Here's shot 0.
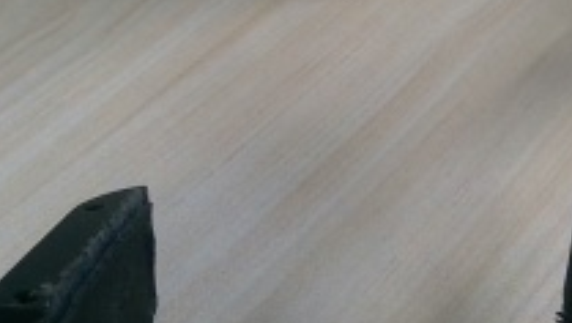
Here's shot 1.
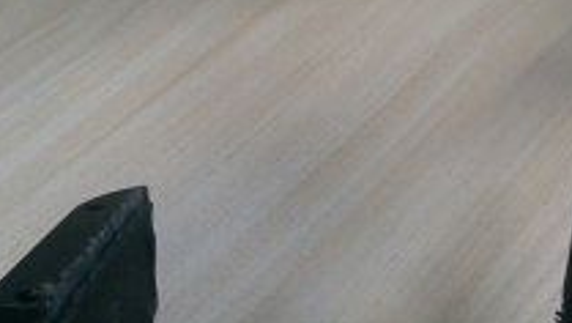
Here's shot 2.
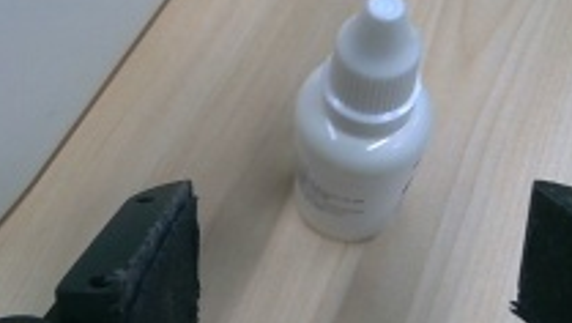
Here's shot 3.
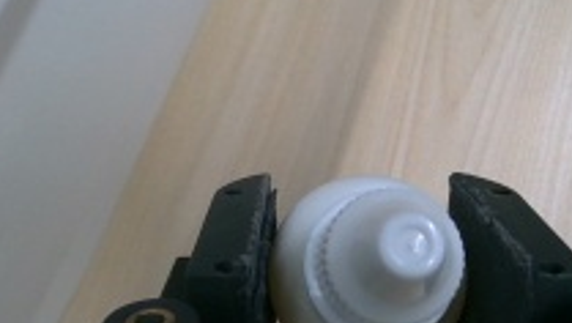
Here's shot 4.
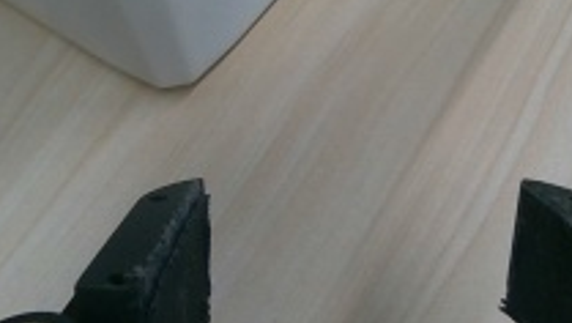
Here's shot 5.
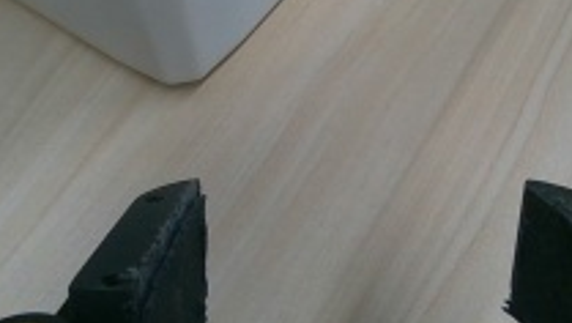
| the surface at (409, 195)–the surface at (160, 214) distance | 104 mm |
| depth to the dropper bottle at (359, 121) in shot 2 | 120 mm |
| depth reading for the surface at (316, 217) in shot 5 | 175 mm |
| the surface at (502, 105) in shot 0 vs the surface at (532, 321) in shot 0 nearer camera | The surface at (532, 321) in shot 0 |
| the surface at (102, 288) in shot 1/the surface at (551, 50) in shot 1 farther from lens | The surface at (551, 50) in shot 1 |
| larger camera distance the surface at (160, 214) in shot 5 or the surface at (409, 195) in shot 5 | The surface at (409, 195) in shot 5 |
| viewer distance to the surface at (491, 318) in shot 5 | 162 mm |
